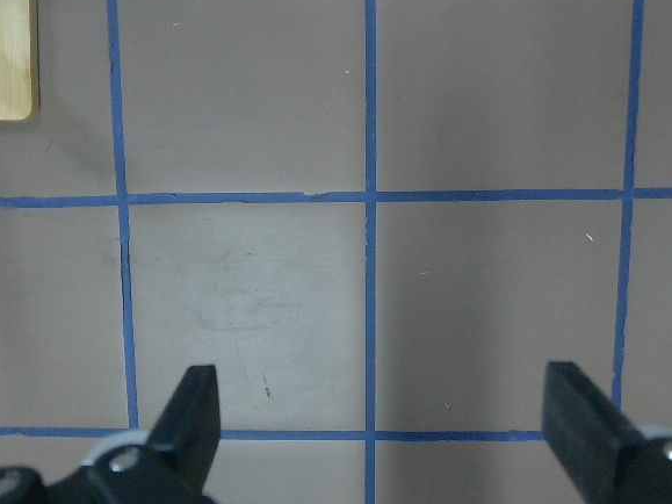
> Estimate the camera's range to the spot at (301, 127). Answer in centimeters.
50.7 centimeters or so.
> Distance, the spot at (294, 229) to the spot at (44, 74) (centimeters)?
Approximately 27.7 centimeters.
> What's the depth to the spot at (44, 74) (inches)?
Its depth is about 20.1 inches.
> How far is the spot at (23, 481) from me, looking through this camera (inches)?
Close to 3.7 inches.
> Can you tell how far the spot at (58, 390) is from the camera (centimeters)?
Close to 55.3 centimeters.
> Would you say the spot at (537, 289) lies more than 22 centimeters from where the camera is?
yes
